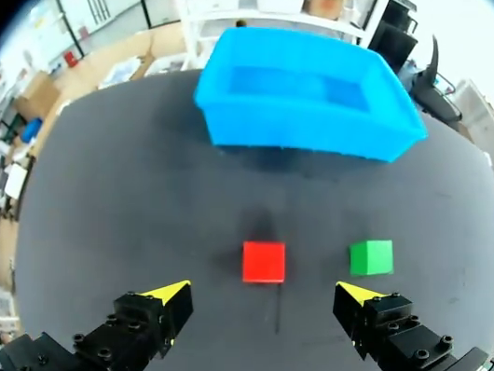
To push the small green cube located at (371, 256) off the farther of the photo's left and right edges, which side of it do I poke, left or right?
Right.
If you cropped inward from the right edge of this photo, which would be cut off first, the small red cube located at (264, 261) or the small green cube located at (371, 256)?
The small green cube.
